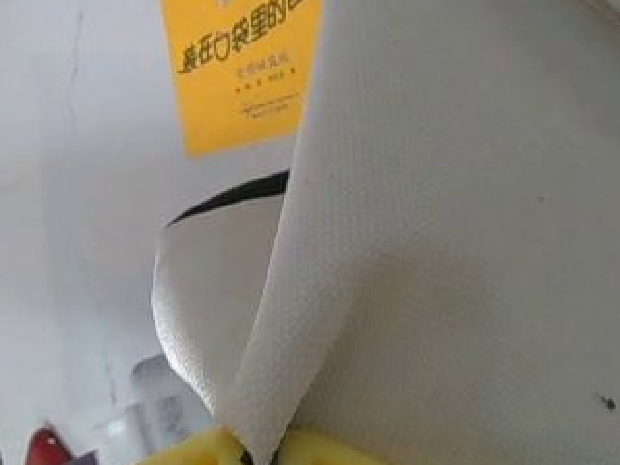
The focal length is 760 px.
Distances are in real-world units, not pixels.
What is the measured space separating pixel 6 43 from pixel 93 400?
0.967 ft

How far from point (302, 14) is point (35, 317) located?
384 mm

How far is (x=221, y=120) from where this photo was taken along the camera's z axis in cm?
42.7

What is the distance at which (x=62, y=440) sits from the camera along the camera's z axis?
62.6 cm

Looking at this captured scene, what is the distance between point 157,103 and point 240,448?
0.416 metres

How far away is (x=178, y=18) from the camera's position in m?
0.439

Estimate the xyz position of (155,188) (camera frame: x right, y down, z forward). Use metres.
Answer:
(-0.102, -0.029, 0.493)

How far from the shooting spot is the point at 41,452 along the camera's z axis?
24.44 inches

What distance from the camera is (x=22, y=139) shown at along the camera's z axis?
0.600m

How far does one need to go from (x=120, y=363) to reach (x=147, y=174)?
0.486 feet

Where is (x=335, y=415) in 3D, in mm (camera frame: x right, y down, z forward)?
(3, 25, 105)

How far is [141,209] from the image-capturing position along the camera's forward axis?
507 millimetres

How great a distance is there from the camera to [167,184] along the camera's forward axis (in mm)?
483

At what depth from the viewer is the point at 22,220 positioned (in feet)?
2.030

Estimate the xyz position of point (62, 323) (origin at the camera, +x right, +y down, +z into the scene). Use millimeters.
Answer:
(-198, 72, 599)

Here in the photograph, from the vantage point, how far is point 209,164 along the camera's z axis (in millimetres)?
452

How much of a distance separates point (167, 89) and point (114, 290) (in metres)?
0.160
